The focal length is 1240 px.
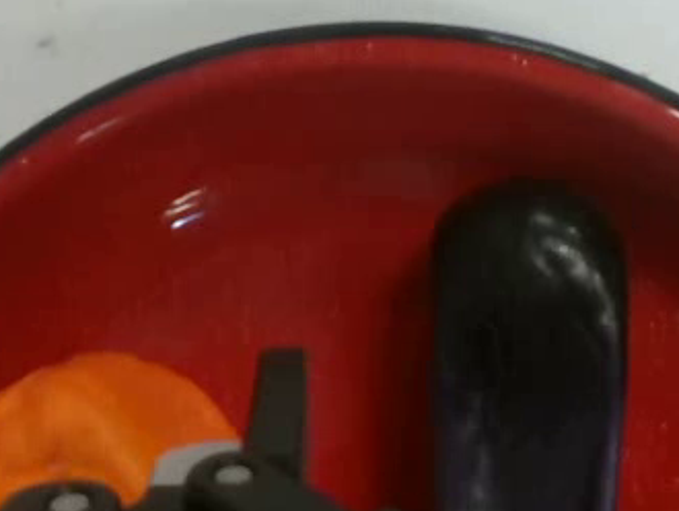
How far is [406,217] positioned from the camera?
0.882 ft

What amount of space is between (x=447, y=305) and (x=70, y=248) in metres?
0.085

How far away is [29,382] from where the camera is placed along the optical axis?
0.233 meters

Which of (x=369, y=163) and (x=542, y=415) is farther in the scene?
(x=369, y=163)

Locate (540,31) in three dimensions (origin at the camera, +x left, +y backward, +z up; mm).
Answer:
(-45, -274, 50)

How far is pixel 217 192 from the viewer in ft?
0.882

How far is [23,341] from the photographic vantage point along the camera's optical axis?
0.270m

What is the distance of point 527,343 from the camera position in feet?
0.738

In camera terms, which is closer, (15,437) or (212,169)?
(15,437)

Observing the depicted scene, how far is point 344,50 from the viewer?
0.243m

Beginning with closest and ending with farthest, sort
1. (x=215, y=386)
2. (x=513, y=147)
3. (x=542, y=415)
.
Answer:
1. (x=542, y=415)
2. (x=513, y=147)
3. (x=215, y=386)

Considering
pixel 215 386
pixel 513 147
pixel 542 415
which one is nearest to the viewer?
pixel 542 415

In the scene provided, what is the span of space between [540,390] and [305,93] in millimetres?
76

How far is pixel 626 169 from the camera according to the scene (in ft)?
0.803

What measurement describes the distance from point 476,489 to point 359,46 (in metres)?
0.087

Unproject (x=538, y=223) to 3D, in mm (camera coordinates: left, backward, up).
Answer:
(-37, -229, 6)

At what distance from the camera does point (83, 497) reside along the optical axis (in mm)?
128

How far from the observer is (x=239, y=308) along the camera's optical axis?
27.3cm

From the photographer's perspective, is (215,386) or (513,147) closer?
(513,147)

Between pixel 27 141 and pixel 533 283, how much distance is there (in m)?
0.104

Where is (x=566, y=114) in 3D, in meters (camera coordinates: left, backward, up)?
(-0.044, -0.241, 0.028)

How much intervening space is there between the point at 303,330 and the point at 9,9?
10.2cm

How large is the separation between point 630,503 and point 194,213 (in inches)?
4.33
